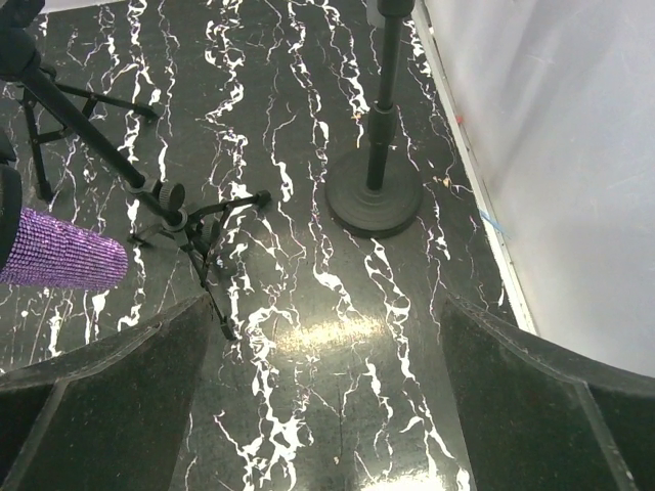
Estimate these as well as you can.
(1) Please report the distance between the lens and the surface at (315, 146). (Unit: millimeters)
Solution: 478
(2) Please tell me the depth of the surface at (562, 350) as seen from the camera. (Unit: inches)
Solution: 3.6
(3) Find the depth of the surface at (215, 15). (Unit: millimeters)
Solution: 559
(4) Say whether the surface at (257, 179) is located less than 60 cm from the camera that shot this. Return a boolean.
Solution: true
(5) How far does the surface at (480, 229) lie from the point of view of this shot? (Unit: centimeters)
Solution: 43.5
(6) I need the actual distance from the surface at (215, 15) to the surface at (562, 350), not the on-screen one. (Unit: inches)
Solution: 24.5
